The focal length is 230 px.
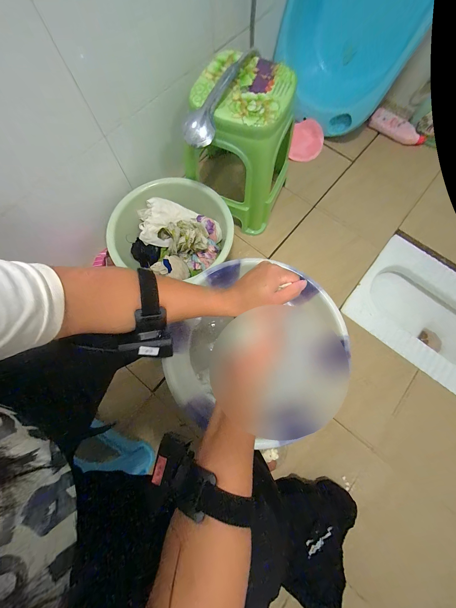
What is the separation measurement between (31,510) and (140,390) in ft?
1.626

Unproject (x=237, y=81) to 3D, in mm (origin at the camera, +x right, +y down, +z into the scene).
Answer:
(23, -553, 560)

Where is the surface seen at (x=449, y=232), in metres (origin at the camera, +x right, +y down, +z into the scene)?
(0.808, -0.260, 0.821)

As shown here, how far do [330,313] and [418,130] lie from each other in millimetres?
911

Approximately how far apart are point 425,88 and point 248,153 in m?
0.918

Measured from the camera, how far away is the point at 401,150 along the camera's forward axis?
901mm

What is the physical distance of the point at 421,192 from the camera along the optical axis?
2.807 feet

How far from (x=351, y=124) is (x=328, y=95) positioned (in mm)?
132

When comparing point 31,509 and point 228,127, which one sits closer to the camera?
point 31,509

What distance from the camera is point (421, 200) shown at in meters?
0.848

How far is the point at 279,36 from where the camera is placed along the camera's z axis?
0.758 metres

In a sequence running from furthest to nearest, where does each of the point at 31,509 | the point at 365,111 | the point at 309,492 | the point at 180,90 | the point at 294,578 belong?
the point at 365,111 > the point at 180,90 > the point at 309,492 > the point at 294,578 > the point at 31,509

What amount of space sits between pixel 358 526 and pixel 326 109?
1360 millimetres

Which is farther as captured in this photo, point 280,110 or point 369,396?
point 369,396

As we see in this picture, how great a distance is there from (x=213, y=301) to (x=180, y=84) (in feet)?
2.435

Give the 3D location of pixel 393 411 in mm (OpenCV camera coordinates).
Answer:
(477, 311, 649)

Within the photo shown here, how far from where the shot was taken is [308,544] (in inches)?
20.33

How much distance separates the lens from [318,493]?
1.886 feet

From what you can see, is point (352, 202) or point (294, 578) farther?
point (352, 202)

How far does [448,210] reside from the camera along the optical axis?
825 mm

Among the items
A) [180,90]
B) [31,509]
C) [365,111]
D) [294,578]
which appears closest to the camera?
[31,509]

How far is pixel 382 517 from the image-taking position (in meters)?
0.608

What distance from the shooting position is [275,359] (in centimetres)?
62.5
